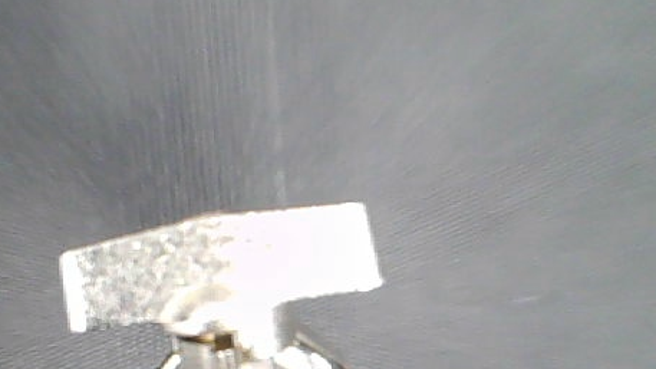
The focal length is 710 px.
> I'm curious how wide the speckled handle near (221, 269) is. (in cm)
1.3
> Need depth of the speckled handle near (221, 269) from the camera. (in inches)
4.0
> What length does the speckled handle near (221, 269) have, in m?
0.051
